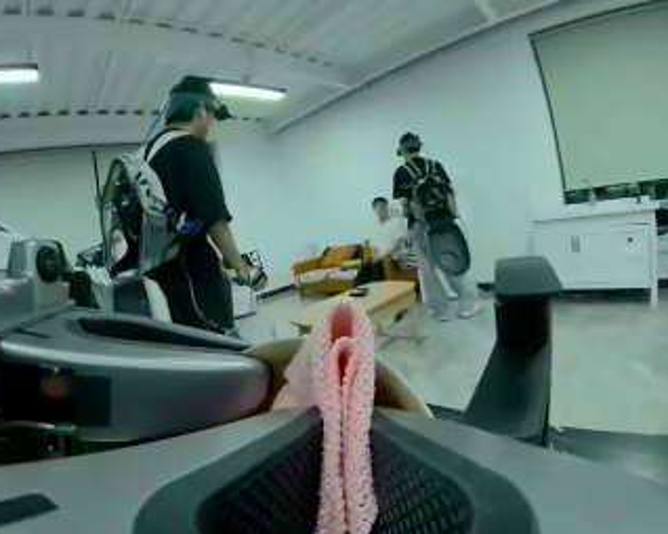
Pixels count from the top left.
Taking pixel (526, 43) as the reference, pixel (442, 110) is farther away by 0.76m.
Measured from the camera, pixel (513, 76) is 2.63m away.
The estimated distance from pixel (513, 76) to pixel (603, 89) is 0.90m.
In camera coordinates, pixel (559, 99) has a depth of 2.44m.
Seen from the camera, pixel (72, 226) lies at a depth of 3.27m.
